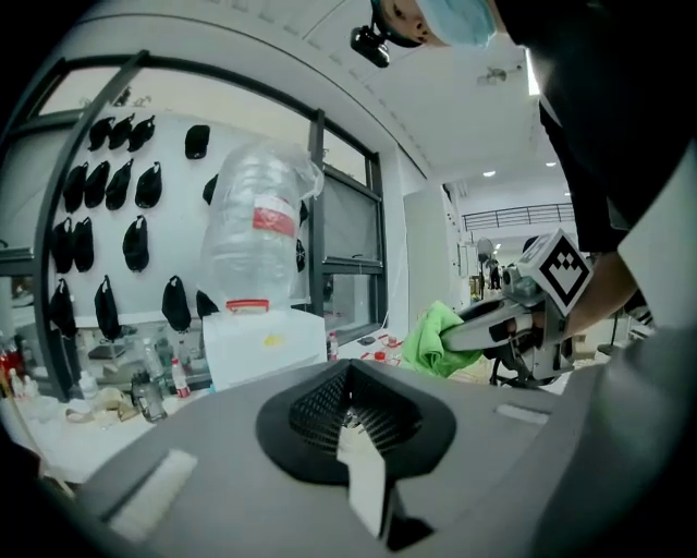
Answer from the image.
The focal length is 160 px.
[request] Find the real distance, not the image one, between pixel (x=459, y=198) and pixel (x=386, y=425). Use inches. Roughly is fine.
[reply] The distance is about 336 in.
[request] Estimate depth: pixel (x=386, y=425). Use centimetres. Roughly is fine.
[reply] Pixel (x=386, y=425) sits about 7 cm away.
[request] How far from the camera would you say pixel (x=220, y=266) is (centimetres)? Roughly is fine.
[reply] The camera is 32 cm from pixel (x=220, y=266).
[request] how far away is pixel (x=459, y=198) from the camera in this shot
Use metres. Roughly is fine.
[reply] Around 6.06 m.
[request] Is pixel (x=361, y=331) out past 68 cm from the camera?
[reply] Yep.
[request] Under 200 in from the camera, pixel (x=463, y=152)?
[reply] Yep.
